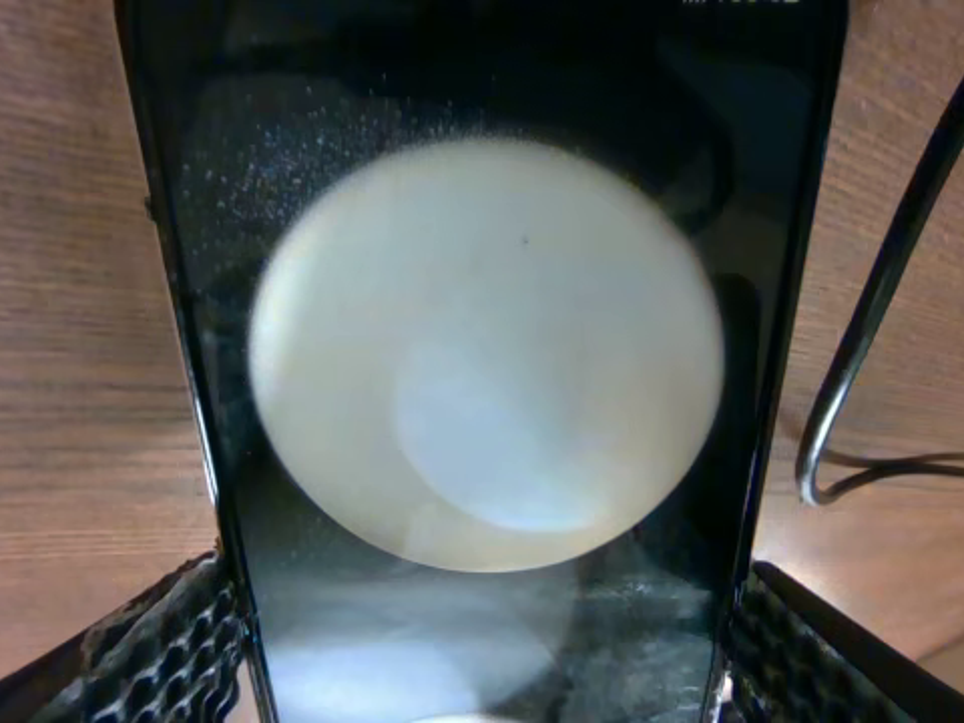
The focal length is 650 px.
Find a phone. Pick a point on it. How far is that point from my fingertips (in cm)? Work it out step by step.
Where the fingertips would meet: pixel (491, 594), depth ≈ 9.5 cm
Phone: pixel (679, 89), depth ≈ 6.8 cm
Forward = object depth - fingertip depth = 6.8 - 9.5 = -2.7 cm
Right of the fingertips ≈ 2.0 cm
Down from the fingertips ≈ -6.2 cm
Total distance = sqrt(forward^2 + right^2 + down^2) = sqrt((-2.7)^2 + 2.0^2 + (-6.2)^2) = 7.1 cm
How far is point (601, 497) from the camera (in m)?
0.085
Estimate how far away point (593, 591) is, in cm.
9.2
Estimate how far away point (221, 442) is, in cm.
8.1
